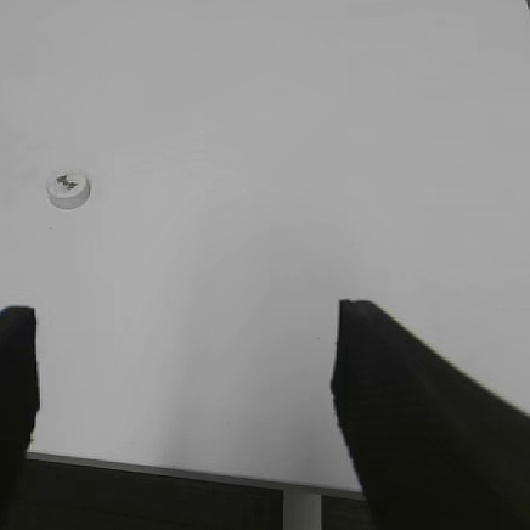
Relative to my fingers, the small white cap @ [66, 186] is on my left.
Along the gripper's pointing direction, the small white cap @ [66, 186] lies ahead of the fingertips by 29.4 cm.
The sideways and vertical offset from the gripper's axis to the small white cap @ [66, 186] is 8.1 cm to the left and 7.5 cm down.
